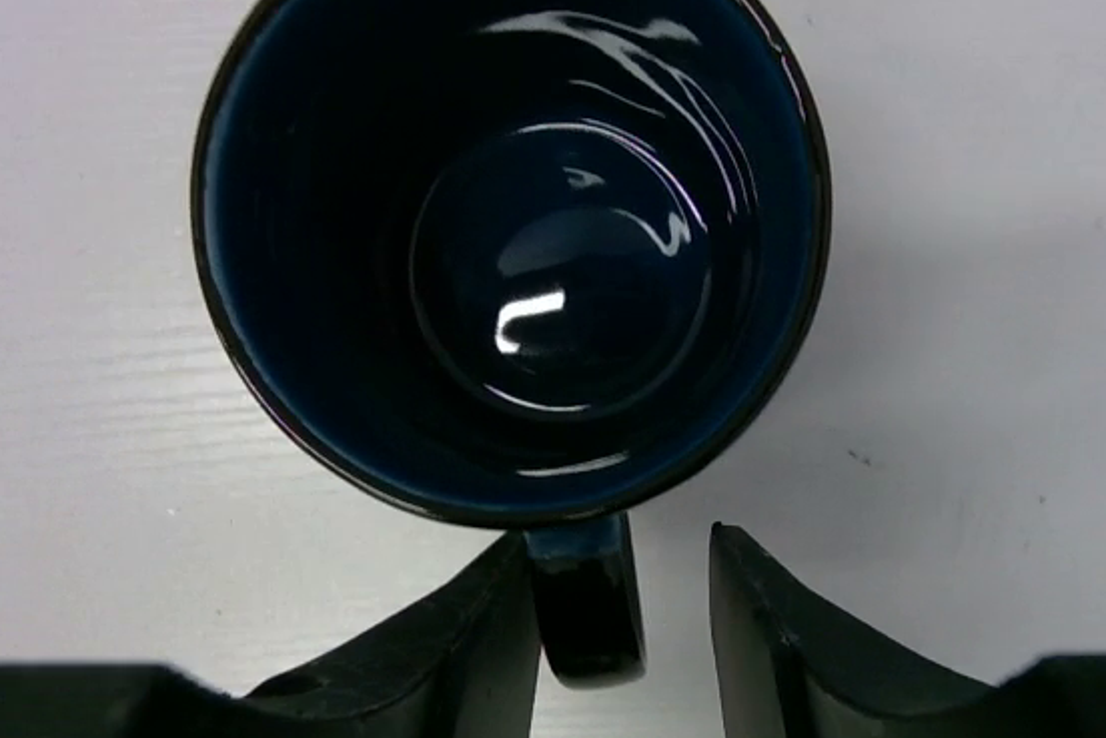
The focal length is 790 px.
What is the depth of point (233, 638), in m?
0.202
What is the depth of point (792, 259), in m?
0.117
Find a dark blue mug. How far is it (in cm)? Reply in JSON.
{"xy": [513, 189], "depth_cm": 16.3}
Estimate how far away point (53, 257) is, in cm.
19.4
